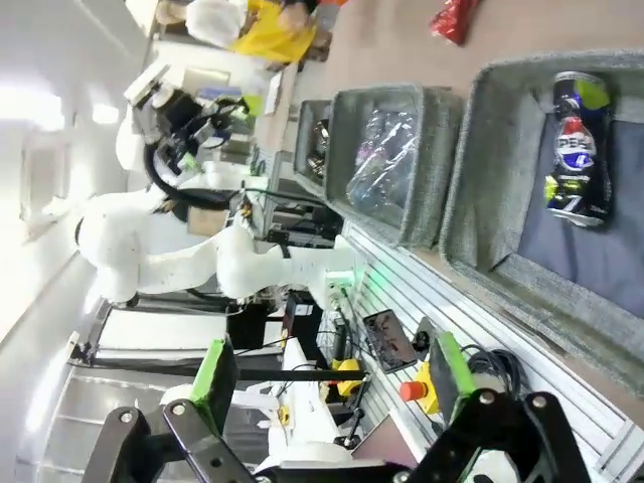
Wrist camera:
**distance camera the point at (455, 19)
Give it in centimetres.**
42.5

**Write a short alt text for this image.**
Robot workspace with grey bins and a drink can

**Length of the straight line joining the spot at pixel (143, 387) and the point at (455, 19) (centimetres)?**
352.0

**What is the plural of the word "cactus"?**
Cacti or cactuses

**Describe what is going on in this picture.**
The view is turned sideways and shows a robotics workspace, with black gripper fingers with green pads at the edge and a white robot arm beyond them. Grey fabric bins sit on a brown surface, one holding a dark drink can and another holding something in clear plastic. A person in yellow is partly visible in the background.

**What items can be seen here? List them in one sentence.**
There are grey fabric bins, a Pepsi can, clear plastic packaging, a red packet, a white robot arm, black and green gripper fingers, a red button on a yellow base, and some cables.

